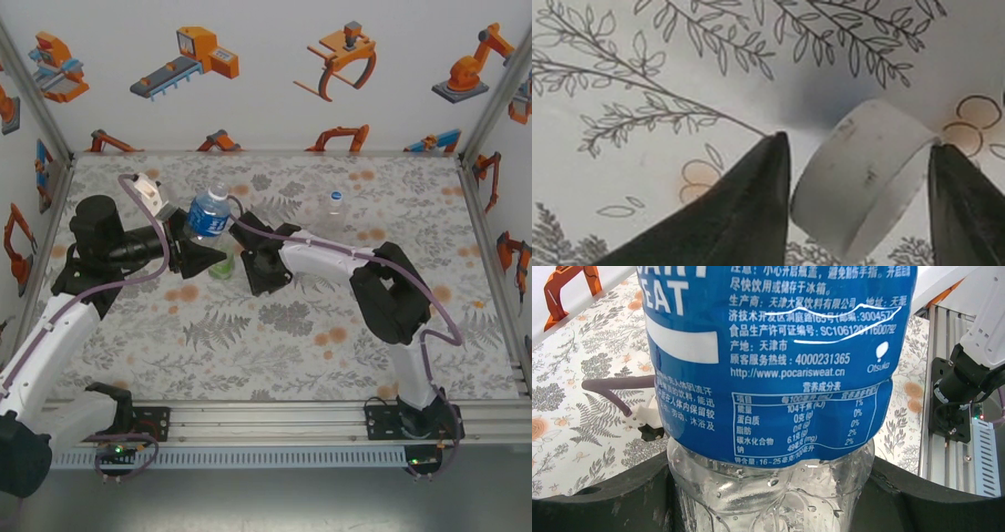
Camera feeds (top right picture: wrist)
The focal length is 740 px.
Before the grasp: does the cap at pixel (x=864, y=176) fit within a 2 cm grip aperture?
No
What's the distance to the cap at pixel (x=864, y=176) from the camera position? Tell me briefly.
13.9 cm from the camera.
